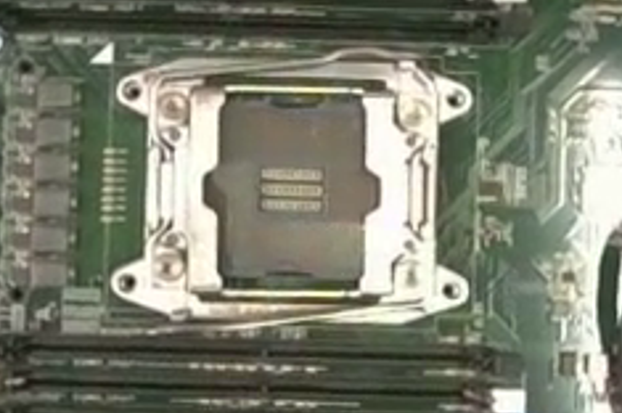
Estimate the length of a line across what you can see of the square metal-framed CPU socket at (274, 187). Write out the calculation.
True size: about 8.5 cm
Edges: (145, 185), (434, 190)
Size in pixels = sqrt((434 - 145)^2 + (190 - 185)^2) = 289 px
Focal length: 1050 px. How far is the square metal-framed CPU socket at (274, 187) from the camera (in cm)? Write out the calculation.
Distance = focal length * true size / size in pixels = 1050 * 8.5 / 289 = 30.9 cm
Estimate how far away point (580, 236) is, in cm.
31.0
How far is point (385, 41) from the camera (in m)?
0.310
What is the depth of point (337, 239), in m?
0.307
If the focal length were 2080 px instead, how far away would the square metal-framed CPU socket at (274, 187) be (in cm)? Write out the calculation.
Distance = focal length * true size / size in pixels = 2080 * 8.5 / 289 = 61.2 cm
